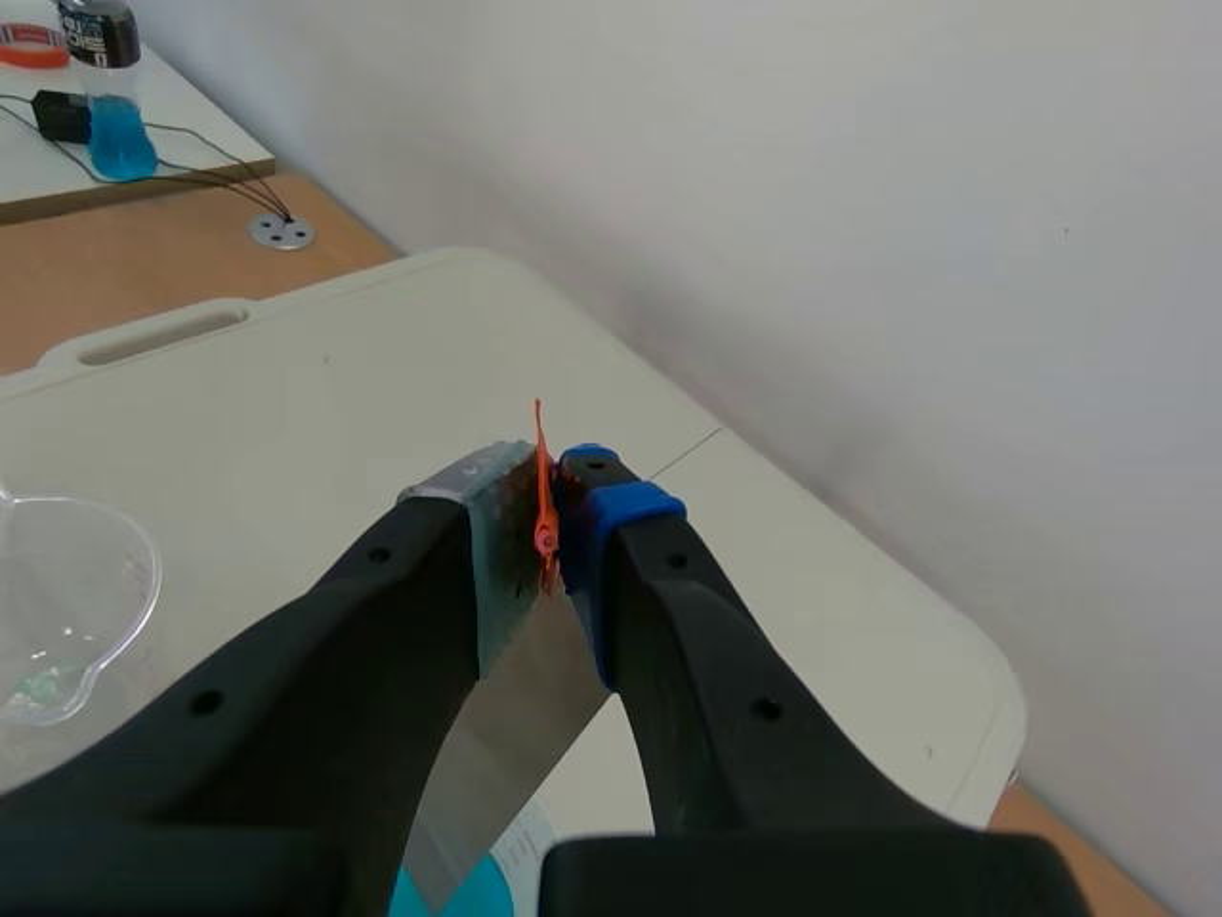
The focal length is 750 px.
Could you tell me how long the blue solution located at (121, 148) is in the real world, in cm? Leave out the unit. 9.0
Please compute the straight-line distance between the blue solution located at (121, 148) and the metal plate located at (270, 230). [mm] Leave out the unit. 180
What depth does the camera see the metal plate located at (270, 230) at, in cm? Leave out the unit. 90.3
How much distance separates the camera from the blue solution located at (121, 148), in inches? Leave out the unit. 33.7
